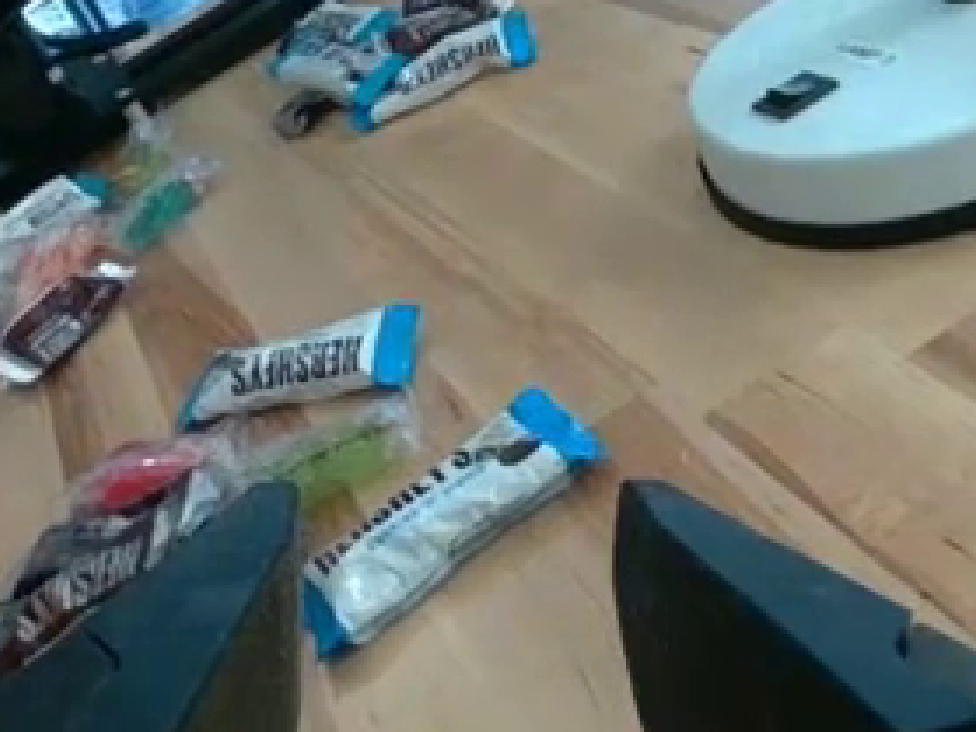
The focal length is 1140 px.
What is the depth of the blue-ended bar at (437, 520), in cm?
30.3
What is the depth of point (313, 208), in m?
0.506
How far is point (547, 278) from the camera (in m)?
0.384
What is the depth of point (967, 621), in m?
0.225
